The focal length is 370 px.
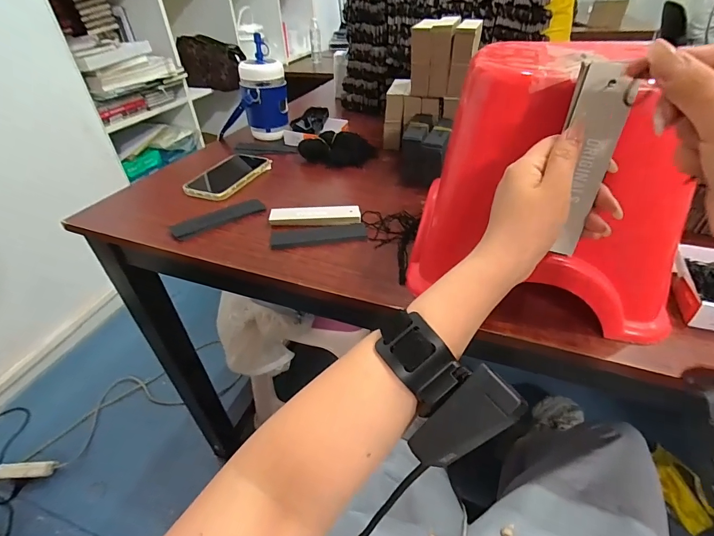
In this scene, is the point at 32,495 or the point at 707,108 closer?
the point at 707,108

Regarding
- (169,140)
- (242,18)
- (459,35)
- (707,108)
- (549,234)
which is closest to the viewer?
(707,108)

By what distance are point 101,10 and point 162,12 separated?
0.24 metres

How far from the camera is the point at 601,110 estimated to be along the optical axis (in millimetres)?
245

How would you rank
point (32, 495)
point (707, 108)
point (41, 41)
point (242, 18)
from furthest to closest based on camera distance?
point (242, 18)
point (41, 41)
point (32, 495)
point (707, 108)

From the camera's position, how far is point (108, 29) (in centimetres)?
156.1

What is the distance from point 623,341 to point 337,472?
0.30 meters

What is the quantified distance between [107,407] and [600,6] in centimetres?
266.3

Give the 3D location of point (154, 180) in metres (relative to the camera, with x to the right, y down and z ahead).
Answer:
(-0.378, -0.164, 0.707)

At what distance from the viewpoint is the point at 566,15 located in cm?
133.7

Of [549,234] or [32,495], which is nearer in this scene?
[549,234]

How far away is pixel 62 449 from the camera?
1.03 meters

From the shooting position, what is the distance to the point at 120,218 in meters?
0.64

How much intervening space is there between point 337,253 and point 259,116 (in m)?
0.45

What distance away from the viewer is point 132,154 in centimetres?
155.4

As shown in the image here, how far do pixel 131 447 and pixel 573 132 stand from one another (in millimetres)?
1304

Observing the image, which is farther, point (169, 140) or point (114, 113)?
point (169, 140)

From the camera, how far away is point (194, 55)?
1801 millimetres

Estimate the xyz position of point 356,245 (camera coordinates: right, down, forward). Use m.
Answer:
(0.000, -0.030, 0.497)

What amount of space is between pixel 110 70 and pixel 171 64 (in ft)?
0.97

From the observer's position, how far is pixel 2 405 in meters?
1.13

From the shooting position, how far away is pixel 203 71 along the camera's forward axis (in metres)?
1.80

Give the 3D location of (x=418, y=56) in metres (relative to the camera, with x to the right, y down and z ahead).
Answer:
(0.107, -0.364, 0.647)
